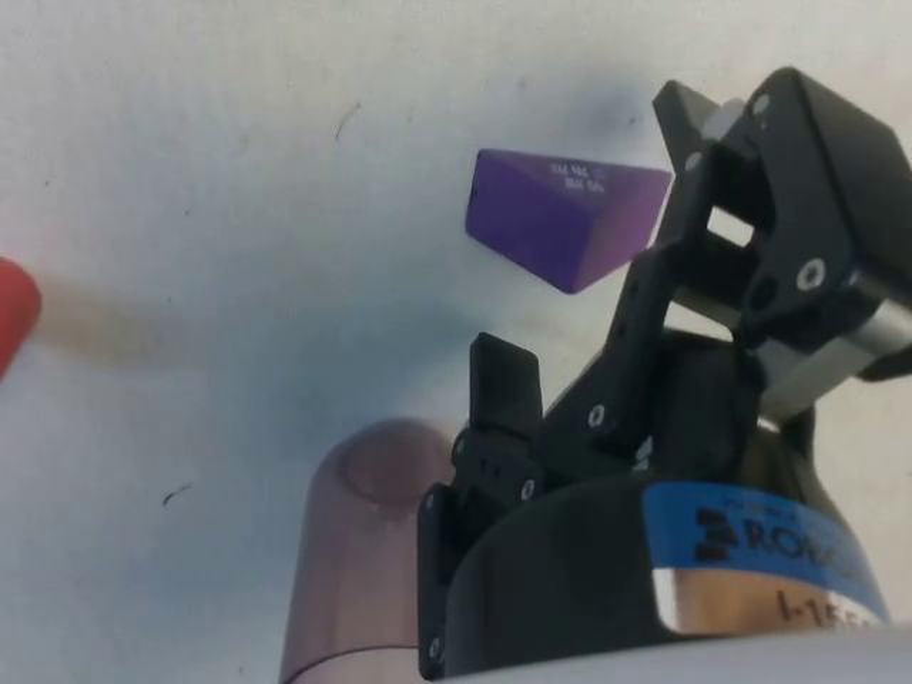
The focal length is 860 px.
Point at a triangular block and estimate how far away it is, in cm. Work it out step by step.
Position in the image: (563, 217)
Edge pixels: (555, 286), (573, 160)
Apparent span = √((573 - 555)² + (286 - 160)²) = 127 px
Real span ≈ 3.6 cm
Distance from the camera = focal length × real span / apparent span = 860 × 3.6 / 127 = 24.4 cm
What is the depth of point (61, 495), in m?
0.335
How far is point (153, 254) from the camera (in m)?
0.268
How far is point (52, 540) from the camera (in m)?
0.352
